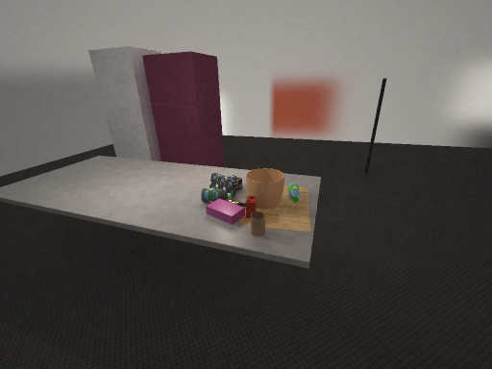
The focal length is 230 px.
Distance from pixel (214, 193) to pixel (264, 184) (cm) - 26.5 centimetres
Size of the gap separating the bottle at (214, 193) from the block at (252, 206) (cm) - 11.4 centimetres
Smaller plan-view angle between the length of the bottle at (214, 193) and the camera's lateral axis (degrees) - 6 deg
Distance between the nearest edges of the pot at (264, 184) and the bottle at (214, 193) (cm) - 8.5 centimetres
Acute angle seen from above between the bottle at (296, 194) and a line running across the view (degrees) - 83 deg
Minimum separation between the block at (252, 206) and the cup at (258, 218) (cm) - 7.7 centimetres
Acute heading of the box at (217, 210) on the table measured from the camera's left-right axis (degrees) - 37 deg
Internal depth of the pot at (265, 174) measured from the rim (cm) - 14.0 centimetres
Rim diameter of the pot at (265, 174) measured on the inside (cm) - 17.9 centimetres
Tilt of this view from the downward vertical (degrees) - 66 deg
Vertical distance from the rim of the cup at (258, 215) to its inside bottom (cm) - 7.2 centimetres
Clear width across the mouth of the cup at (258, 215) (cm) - 5.3 centimetres
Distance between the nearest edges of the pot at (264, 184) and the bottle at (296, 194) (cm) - 4.0 centimetres
